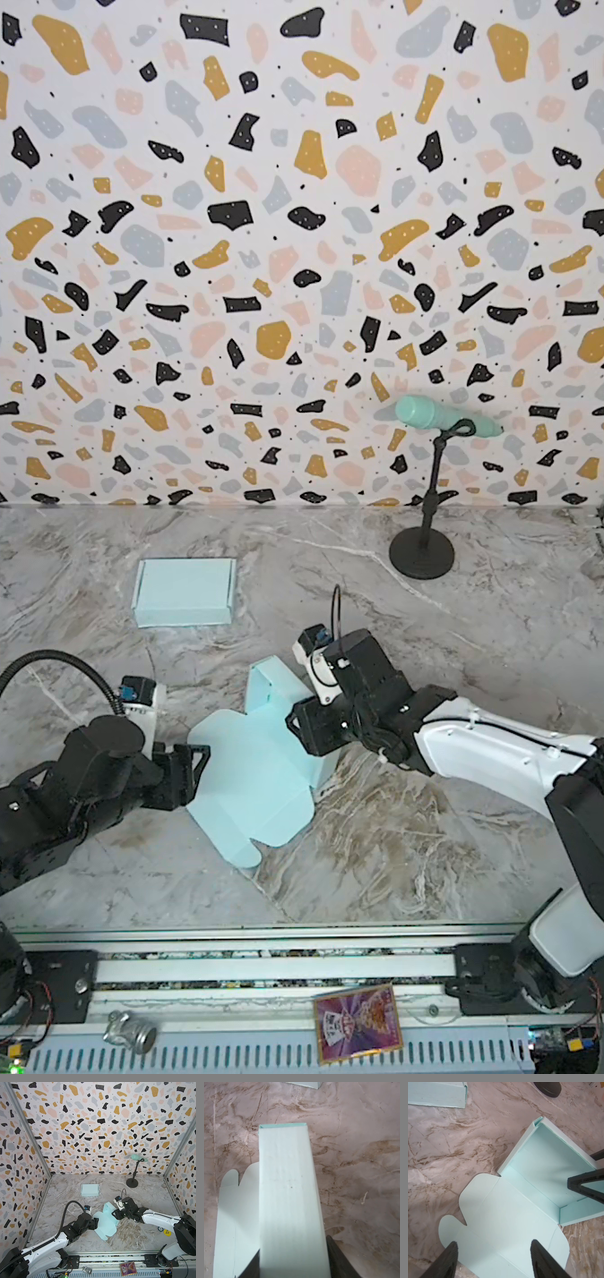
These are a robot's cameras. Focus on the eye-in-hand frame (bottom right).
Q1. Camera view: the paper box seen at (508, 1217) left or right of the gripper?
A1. right

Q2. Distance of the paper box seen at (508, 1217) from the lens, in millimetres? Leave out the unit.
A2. 196

